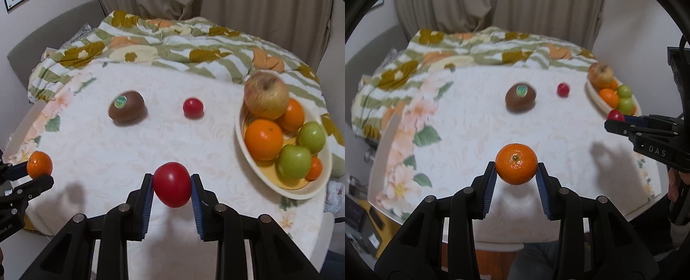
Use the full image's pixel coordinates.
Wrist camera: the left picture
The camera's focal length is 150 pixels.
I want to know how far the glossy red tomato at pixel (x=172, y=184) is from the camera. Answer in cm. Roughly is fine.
10 cm

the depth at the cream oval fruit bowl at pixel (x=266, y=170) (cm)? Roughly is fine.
18 cm

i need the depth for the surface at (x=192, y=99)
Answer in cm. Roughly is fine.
23 cm

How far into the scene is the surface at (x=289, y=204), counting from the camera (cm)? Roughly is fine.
16 cm

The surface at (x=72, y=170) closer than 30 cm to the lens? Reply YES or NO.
YES

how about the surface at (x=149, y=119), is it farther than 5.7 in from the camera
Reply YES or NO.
YES

